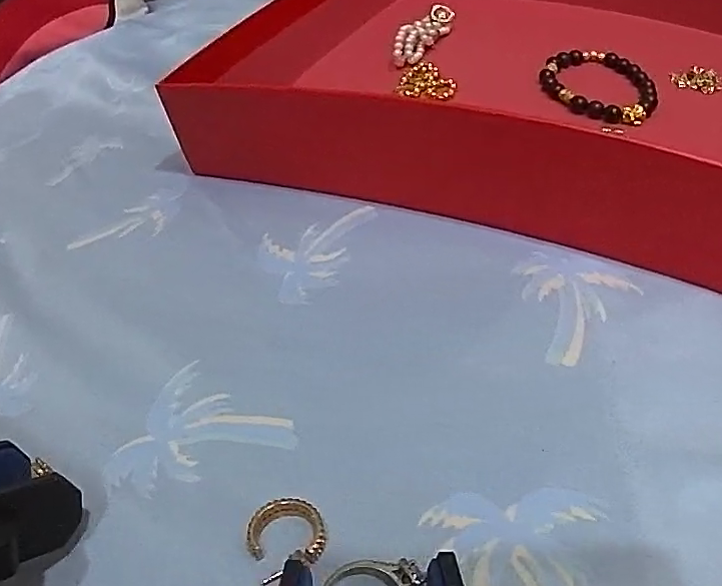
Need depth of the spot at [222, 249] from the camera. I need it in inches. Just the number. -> 8.8
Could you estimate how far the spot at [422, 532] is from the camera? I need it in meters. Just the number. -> 0.129
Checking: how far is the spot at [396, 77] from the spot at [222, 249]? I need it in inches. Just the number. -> 5.8
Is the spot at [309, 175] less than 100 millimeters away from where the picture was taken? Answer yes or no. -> no
